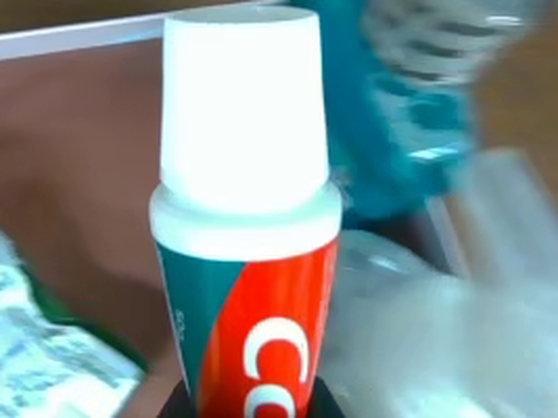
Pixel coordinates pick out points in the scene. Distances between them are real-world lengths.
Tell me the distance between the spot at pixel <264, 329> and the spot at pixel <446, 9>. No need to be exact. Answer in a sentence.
The real-world distance between the spot at pixel <264, 329> and the spot at pixel <446, 9> is approximately 9 cm.
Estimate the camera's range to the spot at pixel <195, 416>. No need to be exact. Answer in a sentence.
From where the picture was taken, the spot at pixel <195, 416> is about 8 cm away.
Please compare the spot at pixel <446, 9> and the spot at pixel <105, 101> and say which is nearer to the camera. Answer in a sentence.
Out of the spot at pixel <446, 9> and the spot at pixel <105, 101>, closest to the camera is the spot at pixel <446, 9>.
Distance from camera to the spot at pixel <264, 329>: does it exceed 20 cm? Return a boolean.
False
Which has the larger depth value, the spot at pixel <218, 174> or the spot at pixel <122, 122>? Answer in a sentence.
Given the spot at pixel <218, 174> and the spot at pixel <122, 122>, the farther one from the lens is the spot at pixel <122, 122>.
